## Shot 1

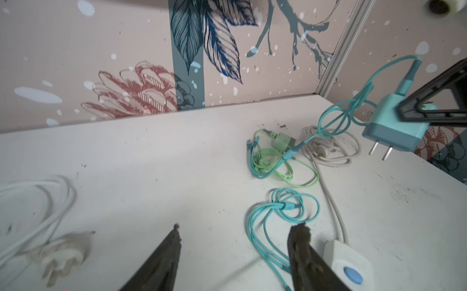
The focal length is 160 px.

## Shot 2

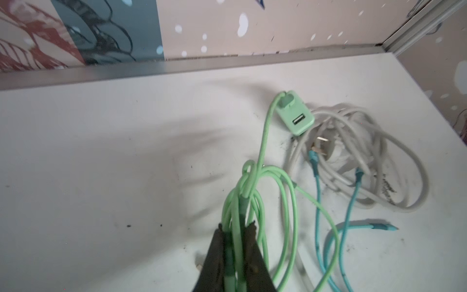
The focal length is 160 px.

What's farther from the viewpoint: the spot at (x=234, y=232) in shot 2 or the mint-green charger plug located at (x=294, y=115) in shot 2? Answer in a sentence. Of the spot at (x=234, y=232) in shot 2 and the mint-green charger plug located at (x=294, y=115) in shot 2, the more remote from the camera is the mint-green charger plug located at (x=294, y=115) in shot 2.
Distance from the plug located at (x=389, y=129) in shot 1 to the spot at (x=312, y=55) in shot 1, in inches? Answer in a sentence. Taking depth into account, the spot at (x=312, y=55) in shot 1 and the plug located at (x=389, y=129) in shot 1 are 23.0 inches apart.
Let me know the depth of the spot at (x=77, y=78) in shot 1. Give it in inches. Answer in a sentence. The spot at (x=77, y=78) in shot 1 sits 14.1 inches from the camera.
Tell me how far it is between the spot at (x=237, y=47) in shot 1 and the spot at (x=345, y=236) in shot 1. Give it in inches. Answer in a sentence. The segment joining the spot at (x=237, y=47) in shot 1 and the spot at (x=345, y=236) in shot 1 has a length of 19.6 inches.
